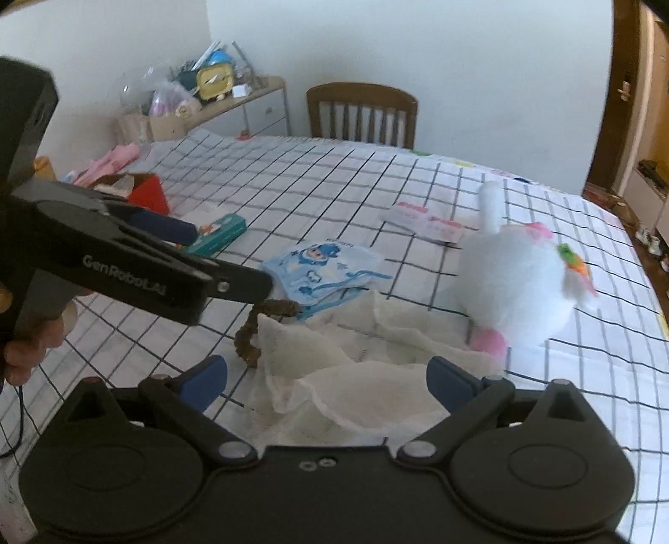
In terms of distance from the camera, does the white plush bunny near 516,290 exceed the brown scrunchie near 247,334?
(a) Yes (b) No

b

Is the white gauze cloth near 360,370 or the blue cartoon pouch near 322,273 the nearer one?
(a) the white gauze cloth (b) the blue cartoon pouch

a

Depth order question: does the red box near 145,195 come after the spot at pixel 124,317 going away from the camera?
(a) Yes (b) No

a

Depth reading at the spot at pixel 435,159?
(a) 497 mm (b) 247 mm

a

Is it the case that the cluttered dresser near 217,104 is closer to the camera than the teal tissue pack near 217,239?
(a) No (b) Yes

a

